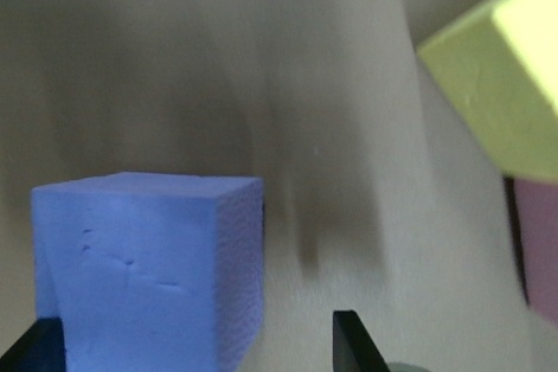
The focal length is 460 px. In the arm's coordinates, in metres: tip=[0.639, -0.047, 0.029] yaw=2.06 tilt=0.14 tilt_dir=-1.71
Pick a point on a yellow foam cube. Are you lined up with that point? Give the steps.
Yellow foam cube: pixel (520, 62)
Spot straight below the gripper: (200, 319)
Offset right in the picture ≈ 0.095 m
Offset up in the picture ≈ 0.084 m
Picture right, in the arm's axes = (cos(yaw), sin(yaw)) = (cos(2.06), sin(2.06)) = (-0.470, 0.883)
Picture up, in the arm's axes = (-sin(yaw), cos(yaw)) = (-0.883, -0.470)
Move = offset right × picture right + offset up × picture up = 0.095 × (-0.470, 0.883) + 0.084 × (-0.883, -0.470) = (-0.119, 0.044) m
New position = tip + move = (0.639, -0.047) + (-0.119, 0.044) = (0.520, -0.003) m
Length of the move = √((-0.119)² + 0.044²) = 0.127 m
Lined up (within 0.02 m)? 0.127 ≥ 0.02, so no
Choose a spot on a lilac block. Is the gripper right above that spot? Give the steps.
Lilac block: pixel (149, 257)
Spot straight below the gripper: (200, 319)
Offset right in the picture ≈ -0.009 m
Offset up in the picture ≈ 0.031 m
Picture right, in the arm's axes = (cos(yaw), sin(yaw)) = (cos(2.06), sin(2.06)) = (-0.470, 0.883)
Picture up, in the arm's axes = (-sin(yaw), cos(yaw)) = (-0.883, -0.470)
Move = offset right × picture right + offset up × picture up = -0.009 × (-0.470, 0.883) + 0.031 × (-0.883, -0.470) = (-0.023, -0.023) m
New position = tip + move = (0.639, -0.047) + (-0.023, -0.023) = (0.616, -0.070) m
Length of the move = √((-0.023)² + (-0.023)²) = 0.033 m
Lined up (within 0.02 m)? 0.033 ≥ 0.02, so no
